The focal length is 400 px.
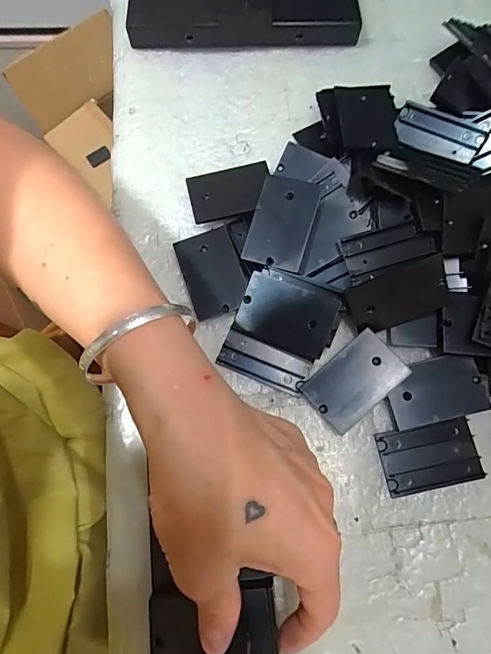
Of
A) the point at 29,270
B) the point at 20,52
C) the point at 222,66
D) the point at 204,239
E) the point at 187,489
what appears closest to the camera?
the point at 187,489

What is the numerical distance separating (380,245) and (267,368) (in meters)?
0.099

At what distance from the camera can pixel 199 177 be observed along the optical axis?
272 millimetres

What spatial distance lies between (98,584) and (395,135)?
14.49 inches

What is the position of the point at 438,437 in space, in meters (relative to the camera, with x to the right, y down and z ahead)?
(0.113, 0.065, 0.236)

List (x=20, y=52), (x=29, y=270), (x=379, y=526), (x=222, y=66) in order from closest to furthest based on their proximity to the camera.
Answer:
(x=29, y=270), (x=379, y=526), (x=222, y=66), (x=20, y=52)

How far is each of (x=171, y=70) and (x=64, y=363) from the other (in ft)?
0.826

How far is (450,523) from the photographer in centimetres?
22.7

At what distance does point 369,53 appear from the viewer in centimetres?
30.7

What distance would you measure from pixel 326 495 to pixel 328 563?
0.028m

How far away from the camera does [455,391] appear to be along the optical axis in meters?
0.237

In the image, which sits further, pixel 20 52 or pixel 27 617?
pixel 20 52

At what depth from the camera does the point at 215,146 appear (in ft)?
0.931

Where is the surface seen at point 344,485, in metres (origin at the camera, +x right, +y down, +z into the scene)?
(0.057, 0.091, 0.231)

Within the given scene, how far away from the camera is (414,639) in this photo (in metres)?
0.214

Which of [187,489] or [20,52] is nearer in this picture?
[187,489]

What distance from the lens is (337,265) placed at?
0.249 m

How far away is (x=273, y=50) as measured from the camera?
0.305 metres

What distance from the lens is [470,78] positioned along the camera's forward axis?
267 mm

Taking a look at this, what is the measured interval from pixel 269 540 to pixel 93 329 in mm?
110

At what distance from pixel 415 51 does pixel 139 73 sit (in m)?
0.208

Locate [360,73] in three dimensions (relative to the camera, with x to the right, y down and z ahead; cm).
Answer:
(8.7, -19.3, 30.7)

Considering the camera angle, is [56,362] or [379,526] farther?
[56,362]
